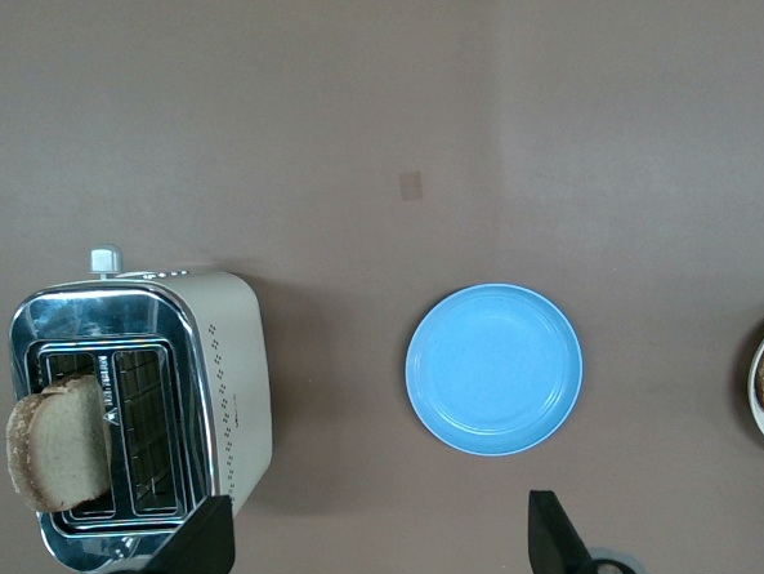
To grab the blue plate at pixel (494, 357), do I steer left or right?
right
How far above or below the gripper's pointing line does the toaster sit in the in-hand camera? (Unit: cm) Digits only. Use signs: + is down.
-2.2
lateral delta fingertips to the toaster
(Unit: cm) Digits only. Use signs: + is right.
-18.4
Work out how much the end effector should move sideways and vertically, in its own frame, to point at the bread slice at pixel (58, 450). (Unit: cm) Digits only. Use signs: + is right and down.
-26.4, 6.0
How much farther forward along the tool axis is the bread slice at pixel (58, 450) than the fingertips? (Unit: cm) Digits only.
20.9
